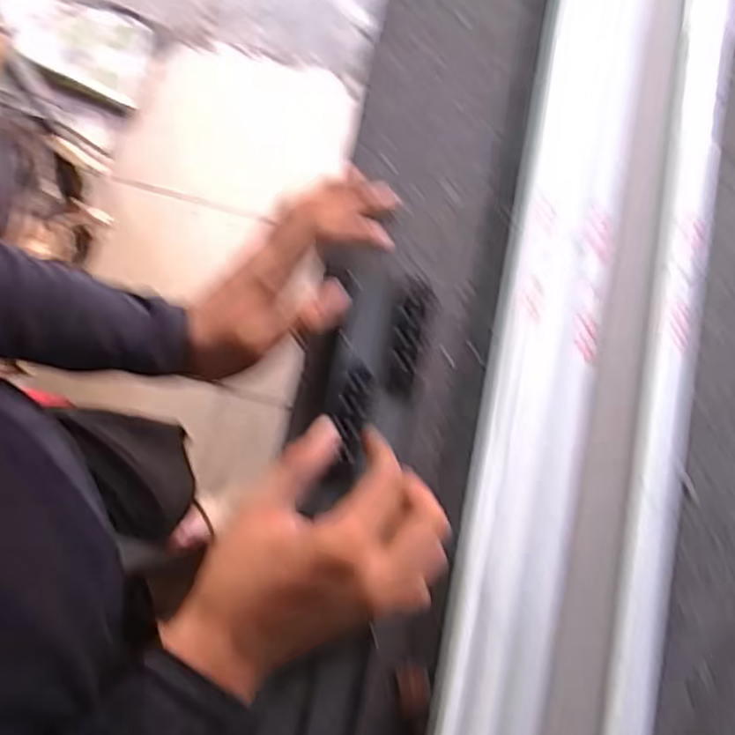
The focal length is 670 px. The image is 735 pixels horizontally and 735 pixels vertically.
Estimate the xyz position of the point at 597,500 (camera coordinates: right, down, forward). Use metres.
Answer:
(0.146, 0.085, 0.430)

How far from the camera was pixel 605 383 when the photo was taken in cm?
45.2

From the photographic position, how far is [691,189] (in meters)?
0.478

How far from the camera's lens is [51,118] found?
4.165ft

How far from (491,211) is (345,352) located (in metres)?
0.158

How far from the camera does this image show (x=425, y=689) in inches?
16.77

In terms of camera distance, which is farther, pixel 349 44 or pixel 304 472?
pixel 349 44

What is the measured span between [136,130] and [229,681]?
5.184 feet

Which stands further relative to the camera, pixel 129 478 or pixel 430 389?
pixel 129 478

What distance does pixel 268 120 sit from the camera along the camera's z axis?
1.707 meters

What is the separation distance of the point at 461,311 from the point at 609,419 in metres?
0.123

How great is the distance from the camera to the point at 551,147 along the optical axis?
491mm

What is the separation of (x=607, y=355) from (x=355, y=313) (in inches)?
6.81

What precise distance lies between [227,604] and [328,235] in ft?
0.795

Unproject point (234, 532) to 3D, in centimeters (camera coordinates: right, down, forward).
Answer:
(-7.3, 9.1, 37.1)

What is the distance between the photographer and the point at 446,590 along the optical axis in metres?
0.441

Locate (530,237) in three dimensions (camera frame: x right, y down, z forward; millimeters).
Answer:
(114, -91, 471)

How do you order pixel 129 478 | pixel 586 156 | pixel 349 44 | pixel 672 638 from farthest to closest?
pixel 349 44 → pixel 129 478 → pixel 586 156 → pixel 672 638

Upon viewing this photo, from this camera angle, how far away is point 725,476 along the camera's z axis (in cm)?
46.0

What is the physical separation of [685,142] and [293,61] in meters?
1.402

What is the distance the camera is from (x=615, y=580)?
423 mm

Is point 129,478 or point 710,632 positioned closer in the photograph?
point 710,632

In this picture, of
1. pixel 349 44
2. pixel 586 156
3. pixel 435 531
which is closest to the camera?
pixel 435 531
